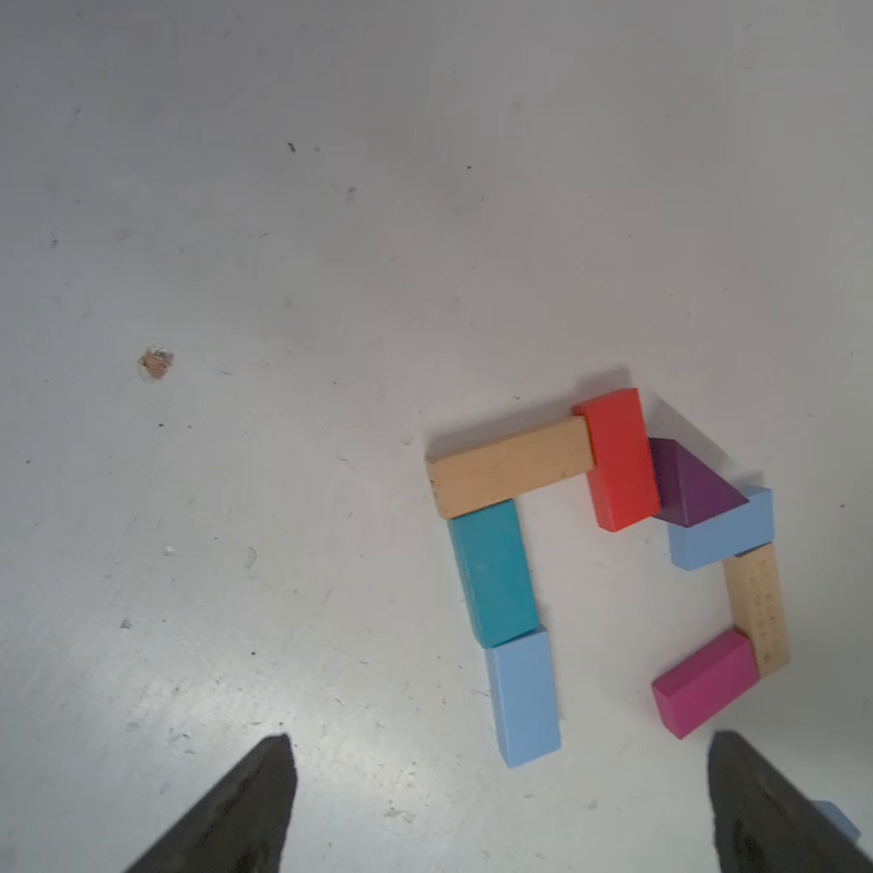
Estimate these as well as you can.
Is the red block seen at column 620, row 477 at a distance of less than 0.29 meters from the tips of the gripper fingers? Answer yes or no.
yes
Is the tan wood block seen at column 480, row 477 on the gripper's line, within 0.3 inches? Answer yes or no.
no
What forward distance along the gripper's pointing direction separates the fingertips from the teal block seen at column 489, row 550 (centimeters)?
Close to 11.9 centimeters.
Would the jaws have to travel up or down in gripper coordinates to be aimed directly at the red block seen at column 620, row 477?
For pointing at the red block seen at column 620, row 477, the required vertical shift in the gripper's own frame is down.
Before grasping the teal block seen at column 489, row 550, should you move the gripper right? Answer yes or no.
yes
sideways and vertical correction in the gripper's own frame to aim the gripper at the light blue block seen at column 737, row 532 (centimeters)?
The gripper should go 15.2 centimeters to the right and 6.9 centimeters down.
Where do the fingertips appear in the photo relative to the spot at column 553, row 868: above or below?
The fingertips appear above the spot at column 553, row 868 in the photo.
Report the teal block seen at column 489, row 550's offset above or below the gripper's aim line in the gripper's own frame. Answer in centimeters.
The up/down move of the end effector in its own frame that lines it up with the teal block seen at column 489, row 550 is 4.9 centimeters down.
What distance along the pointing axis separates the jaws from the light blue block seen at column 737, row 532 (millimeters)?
About 162 millimeters, forward only.
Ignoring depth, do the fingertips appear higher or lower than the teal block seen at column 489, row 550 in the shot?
The fingertips are lower in the shot.
